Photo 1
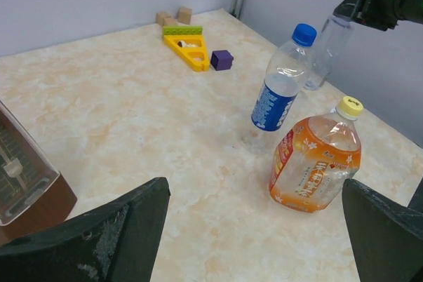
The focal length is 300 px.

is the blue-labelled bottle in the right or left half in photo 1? right
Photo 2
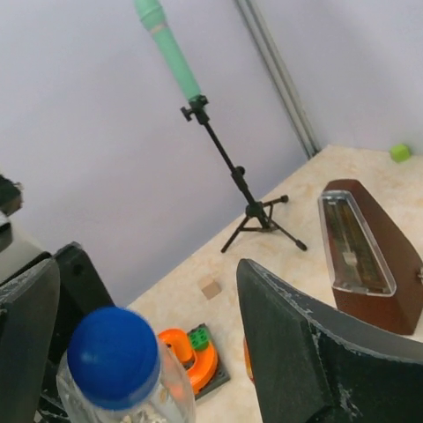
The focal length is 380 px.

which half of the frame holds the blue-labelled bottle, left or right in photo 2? left
